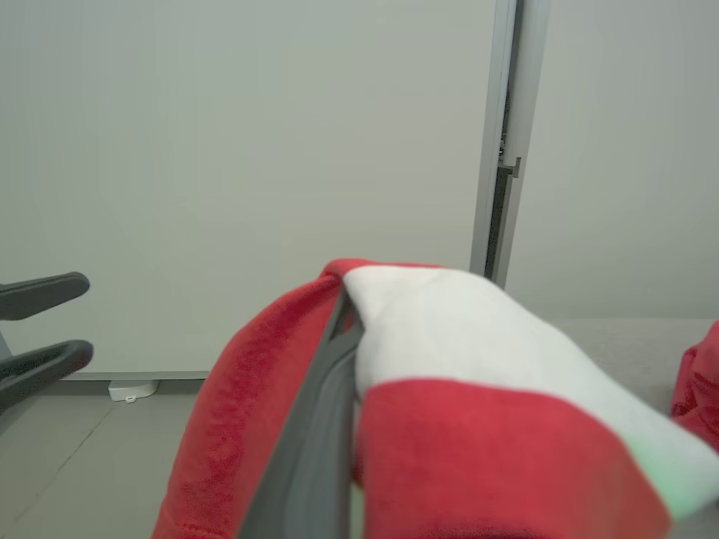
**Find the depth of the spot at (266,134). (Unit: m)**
0.581m

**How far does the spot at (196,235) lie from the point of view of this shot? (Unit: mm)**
651mm

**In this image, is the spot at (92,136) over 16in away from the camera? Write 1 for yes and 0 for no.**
1

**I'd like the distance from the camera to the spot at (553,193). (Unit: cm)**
61.2cm

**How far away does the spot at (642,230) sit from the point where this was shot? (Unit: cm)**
63.6cm

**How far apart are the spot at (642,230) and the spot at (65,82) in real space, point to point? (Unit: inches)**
38.9in

